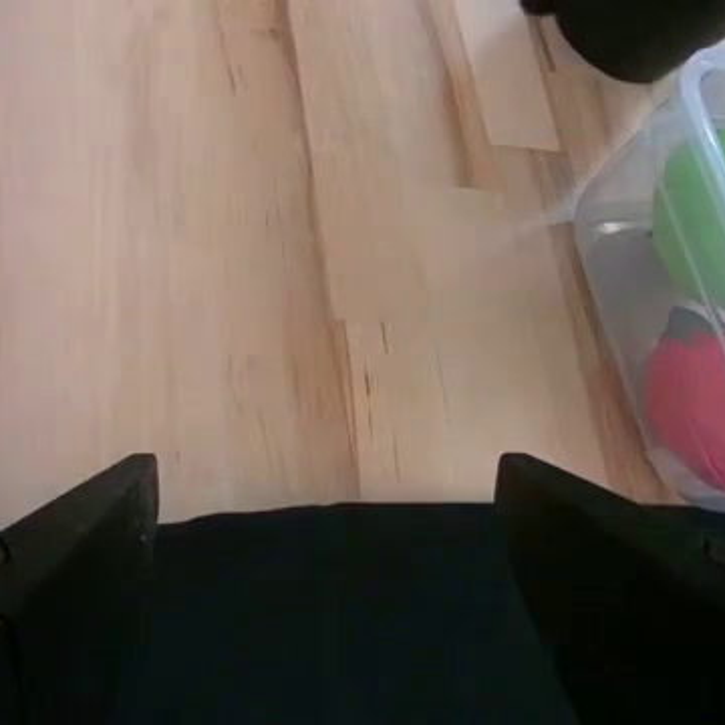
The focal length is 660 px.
Would the NumPy slice img[:, img.shape[1] // 2:] include the light green toy? -> Yes
When handing tools across in bottom-to-top image order, which of the red fruit near (699, 415) or the light green toy passes over first? -> The red fruit
Should a hand pushing the light green toy toward the gripper rest on its right side, camera's view? -> Yes
Is there more horizontal room between the red fruit near (699, 415) and the right edge of the photo than between it and the left edge? -> No
